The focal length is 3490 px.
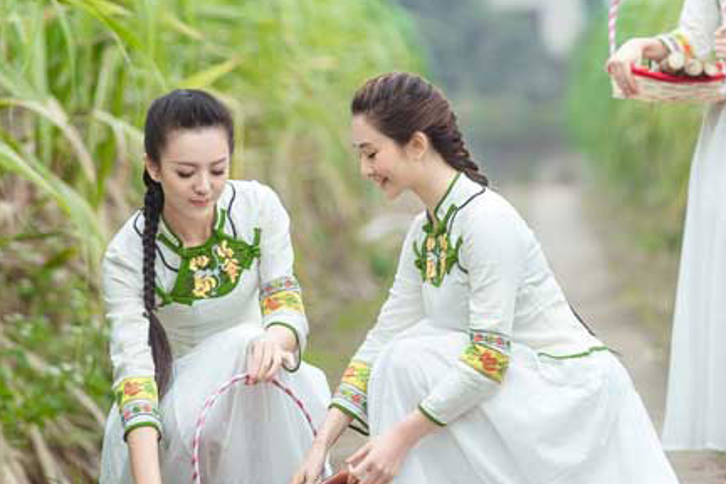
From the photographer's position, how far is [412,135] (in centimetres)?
584

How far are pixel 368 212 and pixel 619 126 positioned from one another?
13.3 ft

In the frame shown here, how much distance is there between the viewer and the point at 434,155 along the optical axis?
5.93m

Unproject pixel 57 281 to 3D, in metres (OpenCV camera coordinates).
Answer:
(-0.83, 0.11, 9.47)

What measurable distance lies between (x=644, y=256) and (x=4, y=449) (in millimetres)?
12877

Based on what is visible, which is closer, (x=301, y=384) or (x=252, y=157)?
(x=301, y=384)

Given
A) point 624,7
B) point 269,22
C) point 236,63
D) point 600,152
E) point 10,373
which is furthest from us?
point 600,152

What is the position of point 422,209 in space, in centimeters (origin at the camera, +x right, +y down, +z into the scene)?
(10, -6, 605)

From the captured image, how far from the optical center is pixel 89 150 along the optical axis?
869 cm

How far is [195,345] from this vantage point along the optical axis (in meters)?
6.40

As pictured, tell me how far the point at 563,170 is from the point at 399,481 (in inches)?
1455

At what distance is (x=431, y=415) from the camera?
224 inches

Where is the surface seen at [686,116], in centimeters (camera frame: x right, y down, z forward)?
(140, -54, 1507)

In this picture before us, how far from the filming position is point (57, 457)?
8.08 m

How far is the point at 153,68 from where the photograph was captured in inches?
264

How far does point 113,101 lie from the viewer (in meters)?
9.10

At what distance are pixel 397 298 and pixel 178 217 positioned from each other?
1.37 ft

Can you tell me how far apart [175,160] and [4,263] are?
270 centimetres

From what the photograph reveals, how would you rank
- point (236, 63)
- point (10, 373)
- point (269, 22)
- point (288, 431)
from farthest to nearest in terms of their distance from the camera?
point (269, 22), point (236, 63), point (10, 373), point (288, 431)

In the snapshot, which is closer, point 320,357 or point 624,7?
point 320,357

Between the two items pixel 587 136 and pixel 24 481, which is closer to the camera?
pixel 24 481

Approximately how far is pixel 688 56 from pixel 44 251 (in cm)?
229

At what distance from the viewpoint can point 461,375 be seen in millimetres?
5685
